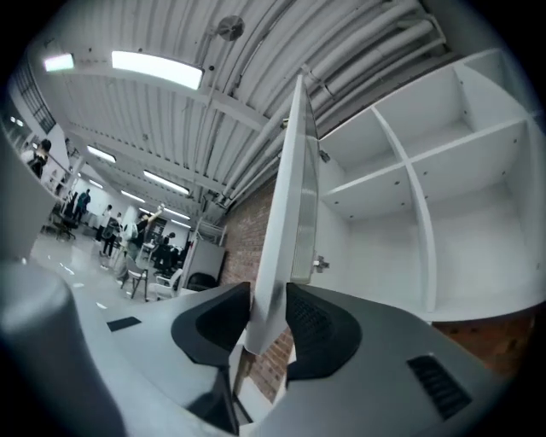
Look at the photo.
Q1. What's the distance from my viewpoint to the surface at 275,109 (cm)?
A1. 122.4 cm

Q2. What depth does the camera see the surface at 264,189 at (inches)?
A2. 70.7 in

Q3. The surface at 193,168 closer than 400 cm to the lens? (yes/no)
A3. Yes

